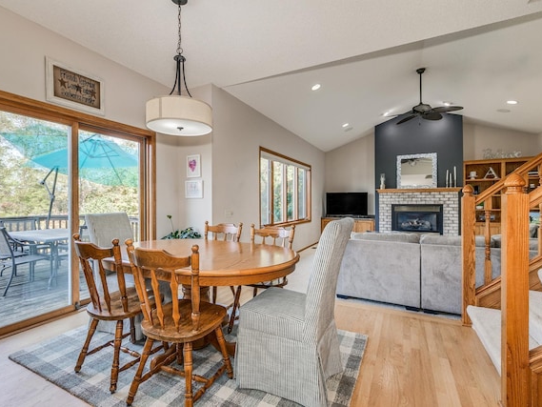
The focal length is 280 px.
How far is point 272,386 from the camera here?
165 cm

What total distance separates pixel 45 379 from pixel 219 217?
2400 mm

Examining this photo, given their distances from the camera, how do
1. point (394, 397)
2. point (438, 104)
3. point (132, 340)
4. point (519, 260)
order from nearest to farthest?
point (519, 260), point (394, 397), point (132, 340), point (438, 104)

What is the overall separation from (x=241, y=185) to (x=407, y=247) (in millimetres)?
2443

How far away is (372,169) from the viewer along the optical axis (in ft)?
26.3

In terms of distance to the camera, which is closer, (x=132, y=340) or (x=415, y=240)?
(x=132, y=340)

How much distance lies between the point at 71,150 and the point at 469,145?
8230 mm

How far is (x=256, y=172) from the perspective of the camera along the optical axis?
4737mm

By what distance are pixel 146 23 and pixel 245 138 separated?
2.12 metres

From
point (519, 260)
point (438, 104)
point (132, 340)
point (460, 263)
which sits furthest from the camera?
point (438, 104)

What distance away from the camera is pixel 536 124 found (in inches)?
236

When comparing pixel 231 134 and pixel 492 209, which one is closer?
pixel 231 134

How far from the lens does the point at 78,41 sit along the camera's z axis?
8.91ft

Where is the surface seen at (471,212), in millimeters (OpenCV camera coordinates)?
(1803, 76, 2562)

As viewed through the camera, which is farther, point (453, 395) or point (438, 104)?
point (438, 104)

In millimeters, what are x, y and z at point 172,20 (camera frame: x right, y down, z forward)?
(-882, -1642, 2486)

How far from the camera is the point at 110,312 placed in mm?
1699

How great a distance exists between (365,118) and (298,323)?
19.9 feet

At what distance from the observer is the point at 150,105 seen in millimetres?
2062

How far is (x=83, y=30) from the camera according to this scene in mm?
2567

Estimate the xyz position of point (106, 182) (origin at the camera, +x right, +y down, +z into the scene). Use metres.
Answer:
(-1.95, -0.25, 3.26)

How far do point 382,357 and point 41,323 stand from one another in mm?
3026

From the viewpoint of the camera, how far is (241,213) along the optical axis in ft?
14.2
